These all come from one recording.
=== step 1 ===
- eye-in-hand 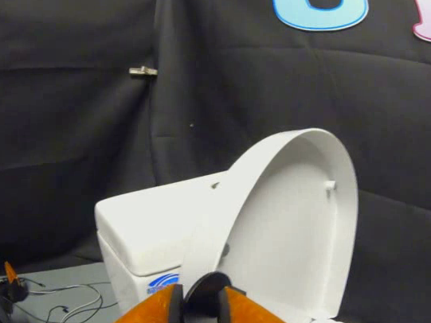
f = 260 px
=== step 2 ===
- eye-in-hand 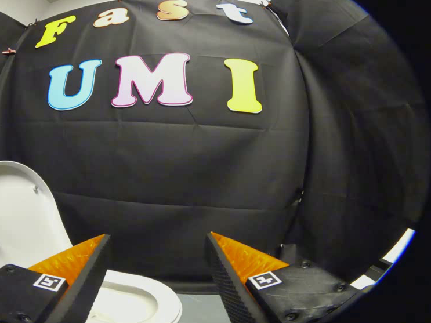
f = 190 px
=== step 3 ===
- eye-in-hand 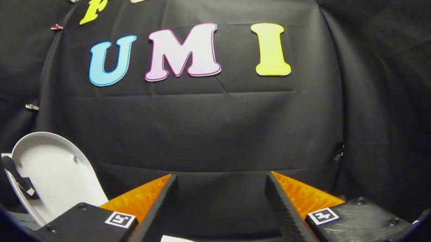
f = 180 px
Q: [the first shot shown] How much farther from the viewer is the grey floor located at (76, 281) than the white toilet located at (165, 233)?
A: 25.5 in.
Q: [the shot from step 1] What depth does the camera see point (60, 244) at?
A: 34.3 in.
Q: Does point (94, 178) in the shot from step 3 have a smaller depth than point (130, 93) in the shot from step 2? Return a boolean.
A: True
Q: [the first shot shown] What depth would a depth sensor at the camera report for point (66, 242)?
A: 34.9 in.
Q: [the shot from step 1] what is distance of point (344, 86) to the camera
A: 23.0 in.
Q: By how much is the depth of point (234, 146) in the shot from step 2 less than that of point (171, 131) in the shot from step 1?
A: 10.7 in.
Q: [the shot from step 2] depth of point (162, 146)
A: 28.4 in.
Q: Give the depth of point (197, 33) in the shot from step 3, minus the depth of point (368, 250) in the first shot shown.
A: 7.6 in.
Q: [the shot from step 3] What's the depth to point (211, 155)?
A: 27.2 in.
